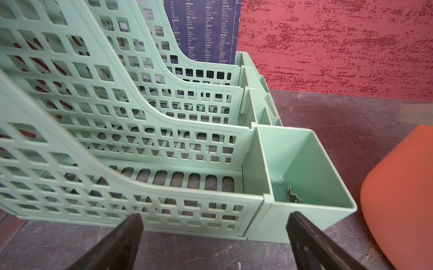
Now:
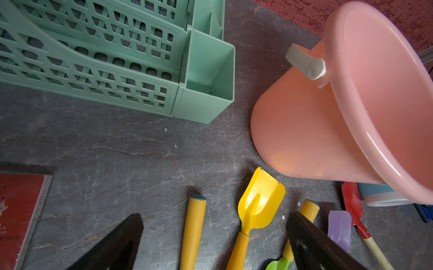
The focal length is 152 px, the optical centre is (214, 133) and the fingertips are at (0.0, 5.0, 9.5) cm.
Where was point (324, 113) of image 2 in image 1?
out of view
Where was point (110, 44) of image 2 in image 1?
[171, 160]
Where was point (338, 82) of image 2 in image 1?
out of view
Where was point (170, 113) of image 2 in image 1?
[242, 234]
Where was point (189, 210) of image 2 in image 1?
out of view
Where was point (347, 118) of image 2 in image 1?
out of view
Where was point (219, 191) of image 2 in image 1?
out of view
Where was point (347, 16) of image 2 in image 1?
out of view
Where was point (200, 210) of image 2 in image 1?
out of view
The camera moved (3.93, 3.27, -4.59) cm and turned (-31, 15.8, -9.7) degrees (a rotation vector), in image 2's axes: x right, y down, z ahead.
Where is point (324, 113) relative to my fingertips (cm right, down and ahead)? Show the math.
Match in image 1: out of view, so can't triangulate
Depth by eye ≈ 15.2 cm
Right of the camera = (x - centre x) * depth / focal length = (324 - 214) * 15.2 / 152 = 11.0 cm
Down from the camera = (y - centre y) * depth / focal length = (113 - 133) * 15.2 / 152 = -2.0 cm
From the fingertips = (right, down, depth) - fingertips = (11.0, -2.0, 15.2) - (0.0, 5.0, 9.5) = (11.0, -7.0, 5.7) cm
Would the fingertips close on that exact spot? no
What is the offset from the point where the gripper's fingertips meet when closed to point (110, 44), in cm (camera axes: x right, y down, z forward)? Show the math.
Match in image 1: (171, 160)
Lens distortion: small, but non-square pixels can throw off triangulation
Depth by eye ≈ 22.2 cm
Right of the camera ≈ -15.2 cm
Down from the camera ≈ -12.2 cm
From the fingertips = (right, down, depth) - fingertips = (-15.2, -12.2, 22.2) - (0.0, 5.0, 9.5) = (-15.2, -17.2, 12.7) cm
Would the fingertips close on that exact spot? no
